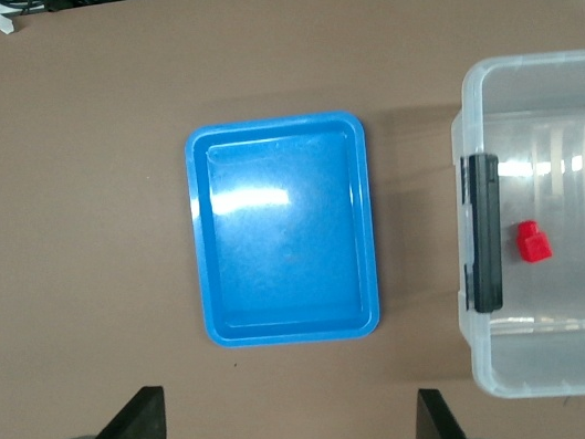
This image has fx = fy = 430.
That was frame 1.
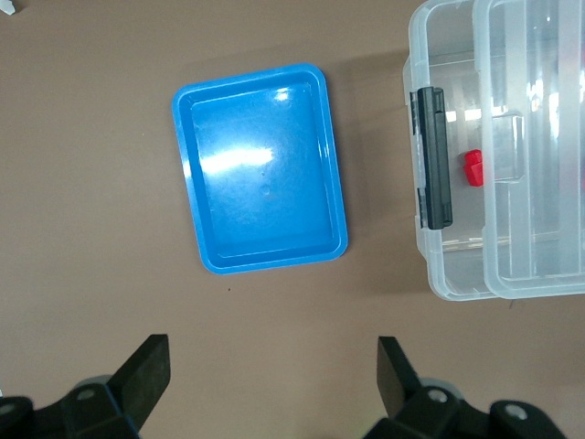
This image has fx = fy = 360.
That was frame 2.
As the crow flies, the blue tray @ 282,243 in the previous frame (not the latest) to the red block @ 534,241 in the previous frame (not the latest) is 36.4 cm.
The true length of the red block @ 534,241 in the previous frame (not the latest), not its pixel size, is 5.7 cm.
